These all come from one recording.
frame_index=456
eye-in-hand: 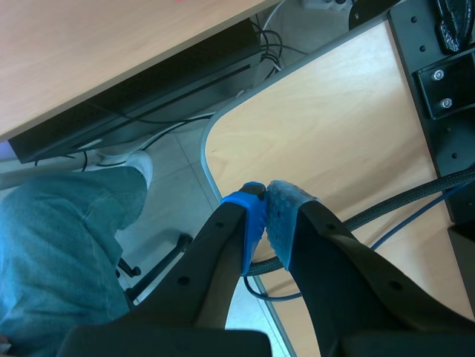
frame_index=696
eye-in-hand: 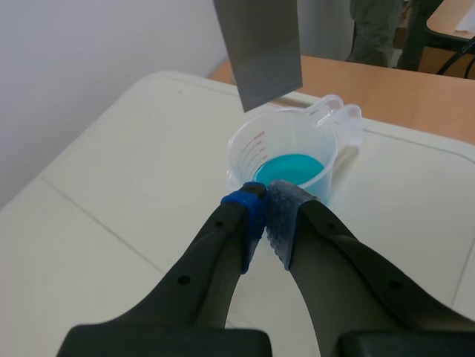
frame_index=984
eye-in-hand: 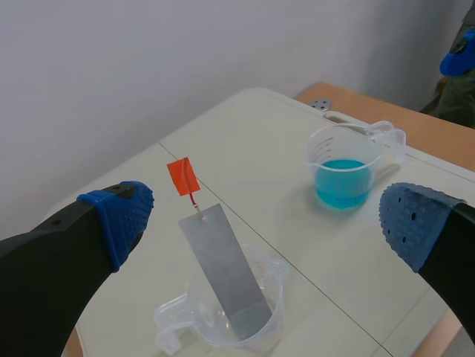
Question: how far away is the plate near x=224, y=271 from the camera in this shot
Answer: approximately 11.2 inches

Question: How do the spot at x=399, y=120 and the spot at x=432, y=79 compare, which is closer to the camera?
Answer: the spot at x=399, y=120

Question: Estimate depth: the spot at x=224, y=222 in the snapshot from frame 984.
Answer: approximately 11.2 inches

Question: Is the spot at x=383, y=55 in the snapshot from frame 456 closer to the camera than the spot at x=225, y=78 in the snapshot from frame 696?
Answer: yes

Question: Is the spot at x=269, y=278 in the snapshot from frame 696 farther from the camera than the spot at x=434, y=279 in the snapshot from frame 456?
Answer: no

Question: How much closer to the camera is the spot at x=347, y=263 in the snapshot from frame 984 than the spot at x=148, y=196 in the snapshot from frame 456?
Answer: 29.9 inches

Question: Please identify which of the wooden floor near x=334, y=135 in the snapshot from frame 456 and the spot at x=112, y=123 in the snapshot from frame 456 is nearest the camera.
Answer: the wooden floor near x=334, y=135 in the snapshot from frame 456

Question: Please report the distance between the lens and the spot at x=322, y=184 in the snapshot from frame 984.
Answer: approximately 15.1 inches

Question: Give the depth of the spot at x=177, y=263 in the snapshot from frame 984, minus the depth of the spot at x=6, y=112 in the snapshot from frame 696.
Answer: -4.1 inches

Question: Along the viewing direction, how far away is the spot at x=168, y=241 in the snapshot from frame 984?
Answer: approximately 17.0 inches

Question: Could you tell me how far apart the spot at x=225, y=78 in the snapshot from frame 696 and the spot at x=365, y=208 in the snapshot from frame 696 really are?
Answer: approximately 27.3 inches

